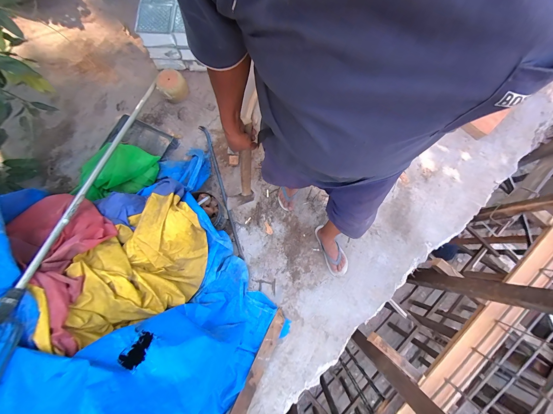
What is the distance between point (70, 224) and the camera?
86.0 centimetres

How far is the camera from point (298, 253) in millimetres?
1289

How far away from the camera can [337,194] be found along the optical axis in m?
0.781

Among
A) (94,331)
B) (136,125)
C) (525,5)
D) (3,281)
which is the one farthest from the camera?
(136,125)

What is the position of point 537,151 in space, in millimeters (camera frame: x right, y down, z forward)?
(1548, -331, 1418)

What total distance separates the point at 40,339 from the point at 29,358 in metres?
0.063

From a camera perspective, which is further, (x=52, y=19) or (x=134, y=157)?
(x=52, y=19)

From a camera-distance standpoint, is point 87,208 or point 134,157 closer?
point 87,208

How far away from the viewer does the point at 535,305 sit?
0.748 metres

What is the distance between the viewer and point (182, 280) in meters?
1.087

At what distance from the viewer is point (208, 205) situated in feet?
3.874

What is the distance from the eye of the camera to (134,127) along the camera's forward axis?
137.8cm

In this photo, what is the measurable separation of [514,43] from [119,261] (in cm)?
106.1

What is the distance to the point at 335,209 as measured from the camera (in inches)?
32.42

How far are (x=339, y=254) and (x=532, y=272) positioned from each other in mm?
961

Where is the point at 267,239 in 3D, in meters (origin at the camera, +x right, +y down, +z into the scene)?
(-0.050, 0.175, 1.302)

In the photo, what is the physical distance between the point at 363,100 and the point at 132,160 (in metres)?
1.235

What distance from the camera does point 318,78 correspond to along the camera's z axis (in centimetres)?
24.1

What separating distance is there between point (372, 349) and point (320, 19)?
4.476ft

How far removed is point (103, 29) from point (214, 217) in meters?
1.398

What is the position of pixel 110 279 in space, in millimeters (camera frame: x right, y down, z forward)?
(-569, 248, 820)

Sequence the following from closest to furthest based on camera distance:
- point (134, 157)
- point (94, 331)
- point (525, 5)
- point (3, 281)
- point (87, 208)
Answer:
1. point (525, 5)
2. point (3, 281)
3. point (94, 331)
4. point (87, 208)
5. point (134, 157)

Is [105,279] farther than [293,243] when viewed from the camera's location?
No
